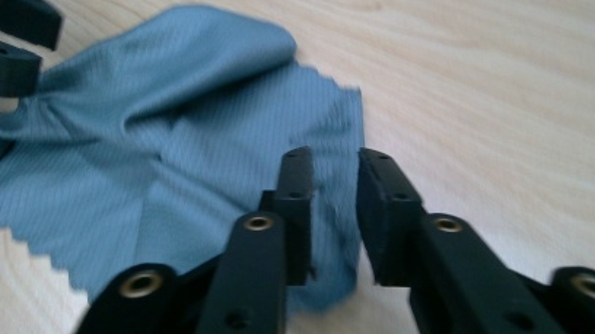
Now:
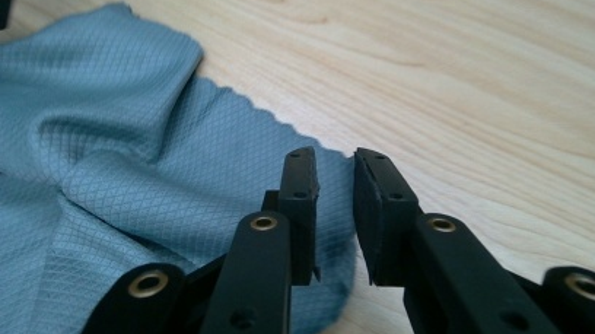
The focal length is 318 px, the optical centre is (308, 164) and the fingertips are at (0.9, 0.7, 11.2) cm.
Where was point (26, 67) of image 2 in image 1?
[123, 60]
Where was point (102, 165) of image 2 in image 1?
[187, 132]
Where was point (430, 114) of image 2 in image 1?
[487, 90]
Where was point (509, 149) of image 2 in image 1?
[571, 123]
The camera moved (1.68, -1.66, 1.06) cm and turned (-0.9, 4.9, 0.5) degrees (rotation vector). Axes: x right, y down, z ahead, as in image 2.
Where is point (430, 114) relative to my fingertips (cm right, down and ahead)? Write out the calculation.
Same point in image 1: (487, 90)
Lens distortion: small
Corrected for the turn = (487, 90) rotated by (0.9, -4.9, -0.5) degrees = (453, 87)
Disparity in y = 87 − 114 = -27 px
Pixels from centre = 87 − 164 = -77 px
Depth = (focal length × move down − pixels from centre × move ahead) / disparity = (318 × (-1.66) − (-77) × 1.06) / (-27) = (-527.88 − (-81.62)) / (-27) = -446.26 / (-27) = 16.5 cm
Right of the camera = (x − centre x) × depth / focal length = (430 − 308) × 16.5 / 318 = 6.3 cm
Down from the camera = (y − centre y) × depth / focal length = (114 − 164) × 16.5 / 318 = -2.6 cm
From the fingertips = (right, down, depth) − fingertips = (6.3, -2.6, 16.5) − (0.9, 0.7, 11.2) = (5.4, -3.3, 5.3) cm
If I closed now, would that point be between the fingertips? no
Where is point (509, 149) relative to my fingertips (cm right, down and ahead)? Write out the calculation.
Same point in image 1: (571, 123)
Lens distortion: small
Corrected for the turn = (571, 123) rotated by (0.9, -4.9, -0.5) degrees = (528, 119)
Disparity in y = 119 − 149 = -30 px
Pixels from centre = 119 − 164 = -45 px
Depth = (focal length × move down − pixels from centre × move ahead) / disparity = (318 × (-1.66) − (-45) × 1.06) / (-30) = (-527.88 − (-47.7)) / (-30) = -480.18 / (-30) = 16.0 cm
Right of the camera = (x − centre x) × depth / focal length = (509 − 308) × 16.0 / 318 = 10.1 cm
Down from the camera = (y − centre y) × depth / focal length = (149 − 164) × 16.0 / 318 = -0.8 cm
From the fingertips = (right, down, depth) − fingertips = (10.1, -0.8, 16.0) − (0.9, 0.7, 11.2) = (9.2, -1.5, 4.8) cm
If I closed now, would that point be between the fingertips? no
